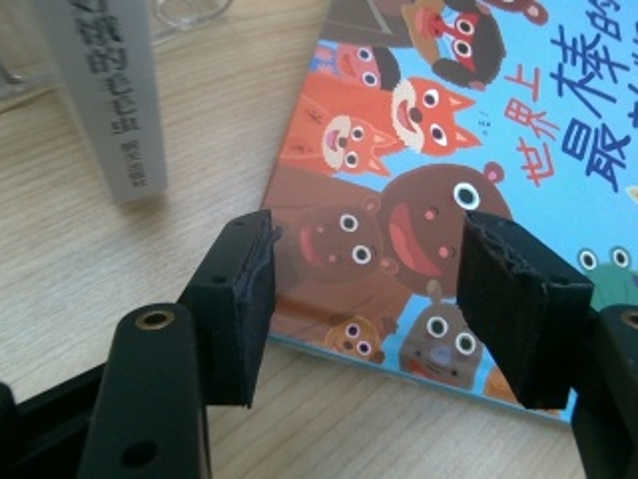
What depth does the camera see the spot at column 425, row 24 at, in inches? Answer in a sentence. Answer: The spot at column 425, row 24 appears at a camera distance of 6.2 in.
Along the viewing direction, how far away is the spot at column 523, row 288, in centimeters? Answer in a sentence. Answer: Relative to the camera, the spot at column 523, row 288 sits at a depth of 7.5 cm.
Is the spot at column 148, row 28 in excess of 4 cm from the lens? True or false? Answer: True
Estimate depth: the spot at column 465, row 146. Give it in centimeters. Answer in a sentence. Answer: Along the camera's viewing axis, the spot at column 465, row 146 is 14.4 cm out.
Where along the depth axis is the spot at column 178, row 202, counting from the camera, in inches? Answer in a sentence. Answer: In camera coordinates, the spot at column 178, row 202 has a depth of 5.3 in.
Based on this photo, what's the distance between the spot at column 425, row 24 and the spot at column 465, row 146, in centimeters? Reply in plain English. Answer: Straight-line distance, the spot at column 425, row 24 to the spot at column 465, row 146: 5.0 cm.
